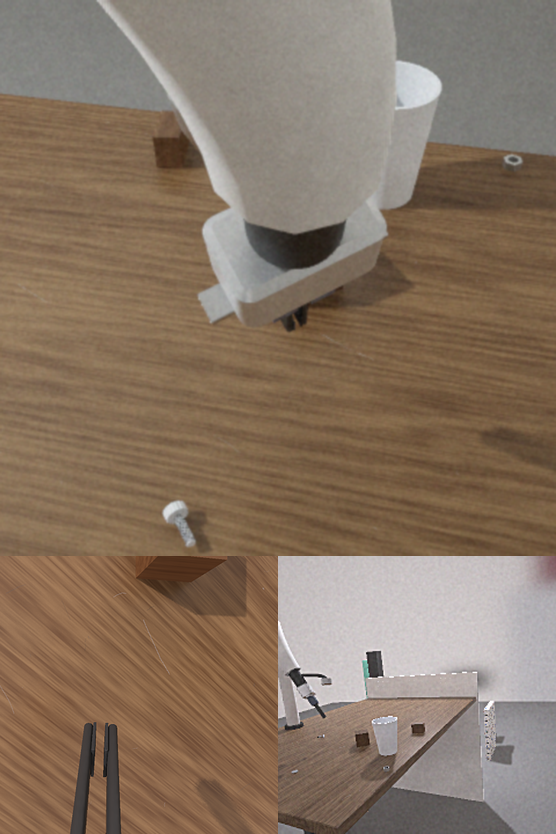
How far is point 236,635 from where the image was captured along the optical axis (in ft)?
0.897

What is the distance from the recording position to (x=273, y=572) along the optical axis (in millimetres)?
283

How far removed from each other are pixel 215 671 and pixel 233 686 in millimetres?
23

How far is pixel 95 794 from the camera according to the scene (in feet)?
0.776

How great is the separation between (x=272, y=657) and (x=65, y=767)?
20.9 centimetres

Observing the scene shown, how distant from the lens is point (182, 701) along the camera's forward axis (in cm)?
25.8

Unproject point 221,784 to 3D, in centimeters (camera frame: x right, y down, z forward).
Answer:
(7.3, 8.0, 27.6)

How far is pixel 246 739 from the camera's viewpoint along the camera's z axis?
11.11 inches

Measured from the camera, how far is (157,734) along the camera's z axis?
252 millimetres

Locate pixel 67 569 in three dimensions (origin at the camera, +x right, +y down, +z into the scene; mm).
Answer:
(-54, -95, 220)

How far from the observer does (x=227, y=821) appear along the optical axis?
0.279m

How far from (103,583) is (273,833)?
0.896ft

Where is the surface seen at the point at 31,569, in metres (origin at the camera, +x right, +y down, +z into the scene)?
(-0.079, -0.093, 0.212)

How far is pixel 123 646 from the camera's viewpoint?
239 mm

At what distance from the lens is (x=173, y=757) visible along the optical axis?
25.8cm
